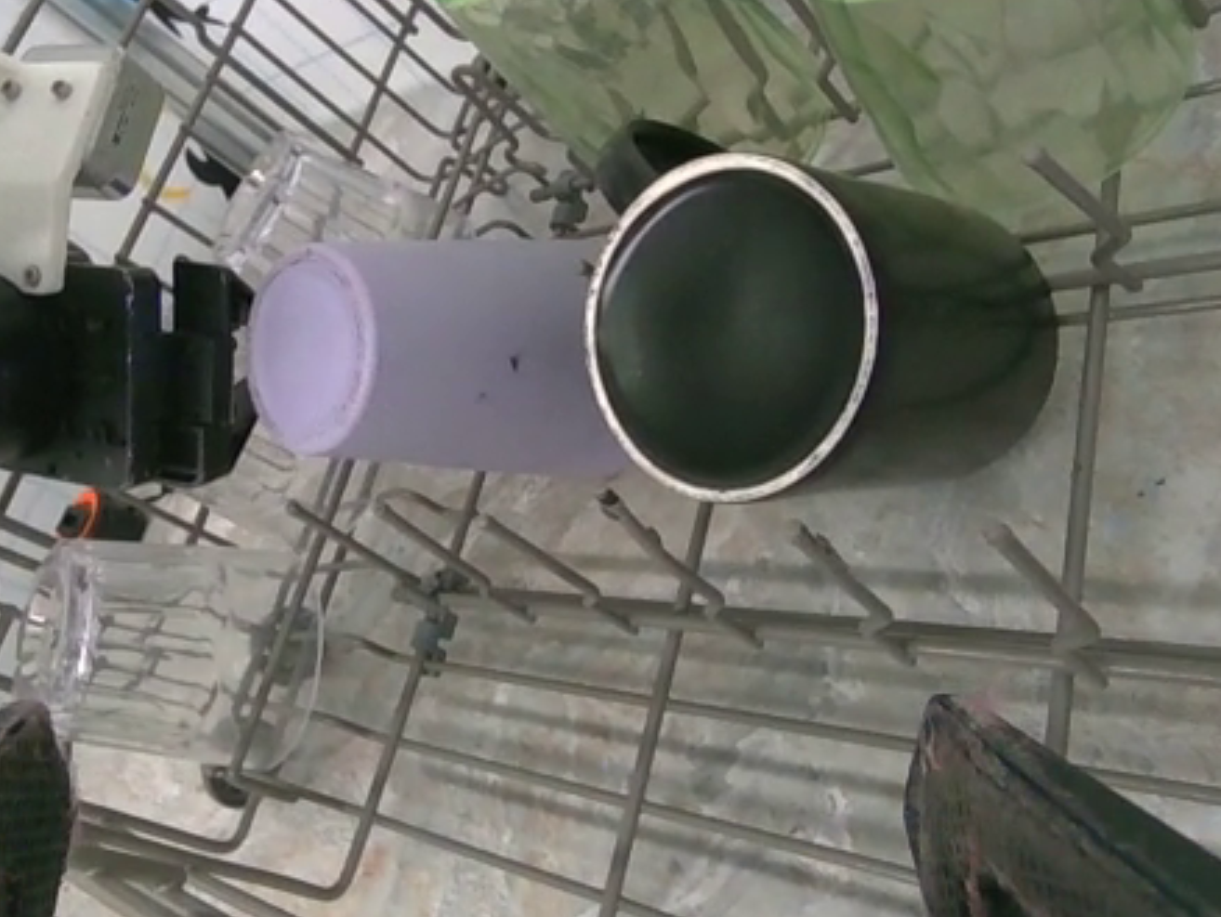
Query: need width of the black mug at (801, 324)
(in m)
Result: 0.071 m
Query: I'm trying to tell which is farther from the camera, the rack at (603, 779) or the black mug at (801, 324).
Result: The rack
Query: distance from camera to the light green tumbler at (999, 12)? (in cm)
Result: 25.7 cm
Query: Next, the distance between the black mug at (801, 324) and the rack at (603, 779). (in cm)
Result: 19.1 cm
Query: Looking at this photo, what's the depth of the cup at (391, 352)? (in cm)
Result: 29.6 cm
